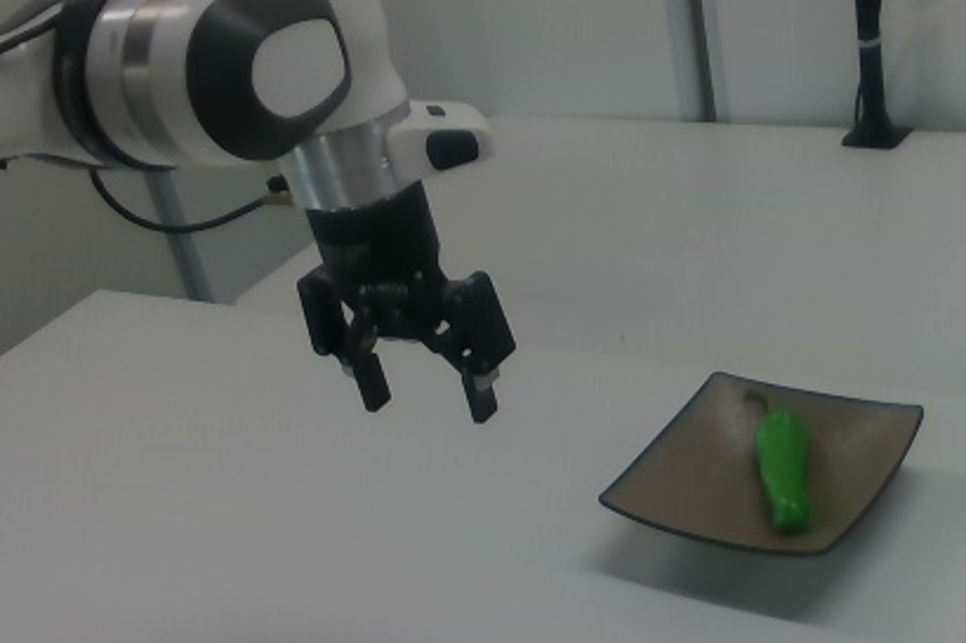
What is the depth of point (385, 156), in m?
0.860
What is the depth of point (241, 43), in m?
0.740
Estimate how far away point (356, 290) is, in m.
0.941
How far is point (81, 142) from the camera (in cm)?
79.0
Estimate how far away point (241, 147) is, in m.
0.762
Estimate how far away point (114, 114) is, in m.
0.764
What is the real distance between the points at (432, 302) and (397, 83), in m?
0.138
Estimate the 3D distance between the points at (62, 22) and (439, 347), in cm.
28.8
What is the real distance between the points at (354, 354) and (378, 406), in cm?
4.7
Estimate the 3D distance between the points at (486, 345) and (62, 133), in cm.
27.3
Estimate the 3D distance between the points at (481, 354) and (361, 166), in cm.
14.2
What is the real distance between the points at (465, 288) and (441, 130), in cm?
9.9
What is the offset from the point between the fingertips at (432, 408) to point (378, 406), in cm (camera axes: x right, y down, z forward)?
-4.1, -0.2, 1.6
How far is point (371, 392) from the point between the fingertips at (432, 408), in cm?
4.6
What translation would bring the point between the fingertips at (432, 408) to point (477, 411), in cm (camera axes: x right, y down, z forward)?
3.6, 0.2, -3.5
